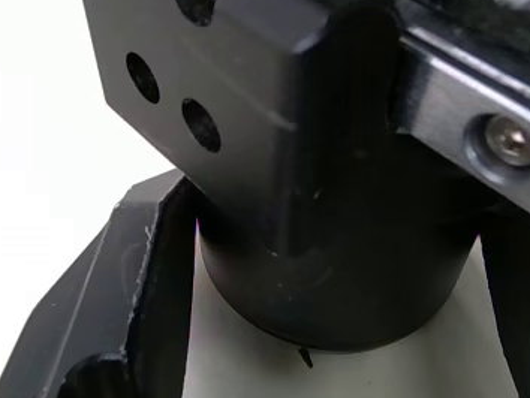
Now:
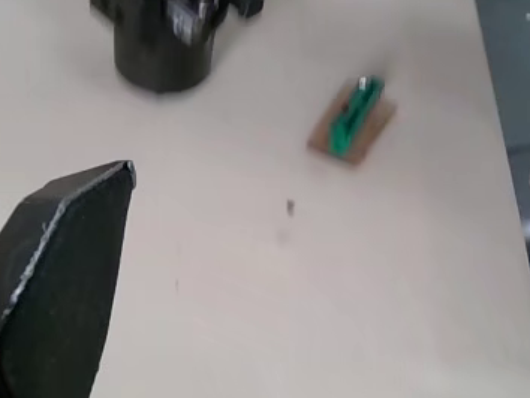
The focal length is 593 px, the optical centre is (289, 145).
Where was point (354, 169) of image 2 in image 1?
out of view
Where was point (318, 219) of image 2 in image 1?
out of view
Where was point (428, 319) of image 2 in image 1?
out of view
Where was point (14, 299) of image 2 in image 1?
on the gripper
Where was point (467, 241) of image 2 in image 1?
out of view
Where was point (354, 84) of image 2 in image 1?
out of view
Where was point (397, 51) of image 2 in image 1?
out of view
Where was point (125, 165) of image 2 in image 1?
on the gripper
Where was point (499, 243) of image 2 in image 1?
out of view
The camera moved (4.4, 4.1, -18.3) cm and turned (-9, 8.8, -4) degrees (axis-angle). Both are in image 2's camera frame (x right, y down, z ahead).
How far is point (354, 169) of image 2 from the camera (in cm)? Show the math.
In image 1: out of view, so can't triangulate
Depth by eye ≈ 27.6 cm
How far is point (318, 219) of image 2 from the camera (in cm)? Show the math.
In image 1: out of view, so can't triangulate
Depth by eye ≈ 25.7 cm
